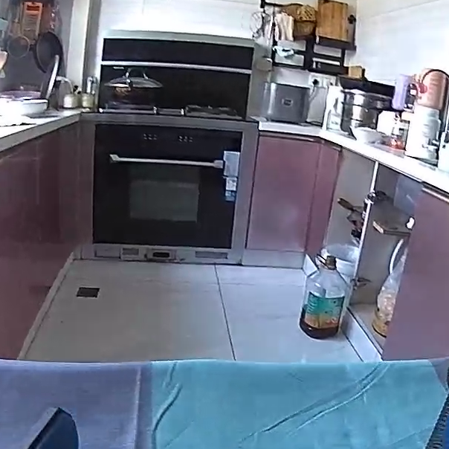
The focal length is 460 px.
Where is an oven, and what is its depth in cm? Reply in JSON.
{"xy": [170, 177], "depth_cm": 225.7}
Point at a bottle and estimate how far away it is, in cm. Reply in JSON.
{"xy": [327, 285], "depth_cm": 183.3}
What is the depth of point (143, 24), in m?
2.374
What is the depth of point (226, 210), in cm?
238.6
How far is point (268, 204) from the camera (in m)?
2.410
